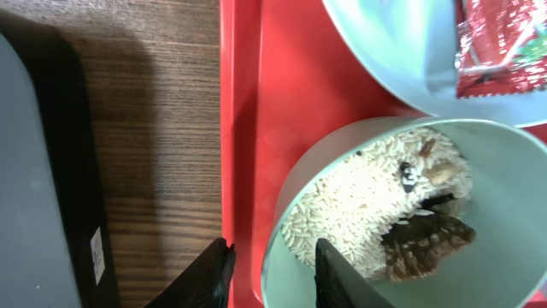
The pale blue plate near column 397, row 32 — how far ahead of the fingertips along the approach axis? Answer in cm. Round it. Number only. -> 6
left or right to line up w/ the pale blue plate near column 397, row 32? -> right
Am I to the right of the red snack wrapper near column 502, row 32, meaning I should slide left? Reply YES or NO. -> NO
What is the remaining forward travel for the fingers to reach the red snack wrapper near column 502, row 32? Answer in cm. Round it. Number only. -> 5
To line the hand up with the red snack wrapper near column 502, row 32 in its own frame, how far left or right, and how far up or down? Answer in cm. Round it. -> right by 9, then up by 7
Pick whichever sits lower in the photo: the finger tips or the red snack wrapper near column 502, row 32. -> the finger tips
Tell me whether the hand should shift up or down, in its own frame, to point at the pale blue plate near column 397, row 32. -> up
